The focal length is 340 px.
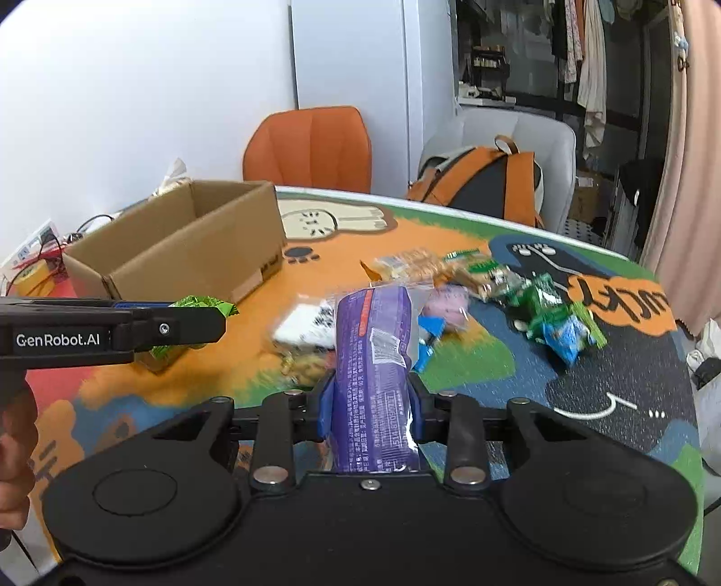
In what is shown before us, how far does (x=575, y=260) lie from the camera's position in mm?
372

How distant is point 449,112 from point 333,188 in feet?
2.07

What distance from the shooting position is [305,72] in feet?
3.56

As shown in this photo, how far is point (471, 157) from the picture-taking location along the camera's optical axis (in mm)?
771

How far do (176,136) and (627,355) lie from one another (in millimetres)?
1162

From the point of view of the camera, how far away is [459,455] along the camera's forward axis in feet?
0.21

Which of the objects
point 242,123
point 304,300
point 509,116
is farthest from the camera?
point 242,123

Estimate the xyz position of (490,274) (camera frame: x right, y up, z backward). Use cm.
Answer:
(11.6, 2.2, -31.0)

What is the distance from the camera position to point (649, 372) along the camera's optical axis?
211mm

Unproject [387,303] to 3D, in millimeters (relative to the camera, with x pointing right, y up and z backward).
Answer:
(8, -3, -145)

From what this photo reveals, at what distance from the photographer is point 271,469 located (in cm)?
5.9

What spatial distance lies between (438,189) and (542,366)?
619 mm

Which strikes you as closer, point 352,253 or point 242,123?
point 352,253

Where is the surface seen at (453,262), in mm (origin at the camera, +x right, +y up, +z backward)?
(84, 35, -333)

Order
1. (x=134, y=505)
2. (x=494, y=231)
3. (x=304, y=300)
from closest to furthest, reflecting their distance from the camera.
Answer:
(x=134, y=505)
(x=304, y=300)
(x=494, y=231)

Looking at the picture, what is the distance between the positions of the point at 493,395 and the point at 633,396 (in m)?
0.12

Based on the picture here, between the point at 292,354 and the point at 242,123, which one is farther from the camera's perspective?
the point at 242,123

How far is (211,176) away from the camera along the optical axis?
100.1 cm

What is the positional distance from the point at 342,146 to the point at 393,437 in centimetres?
112.8

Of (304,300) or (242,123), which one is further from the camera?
(242,123)

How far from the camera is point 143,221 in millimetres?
326

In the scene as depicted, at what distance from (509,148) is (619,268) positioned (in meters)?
0.49

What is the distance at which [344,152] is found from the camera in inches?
42.20
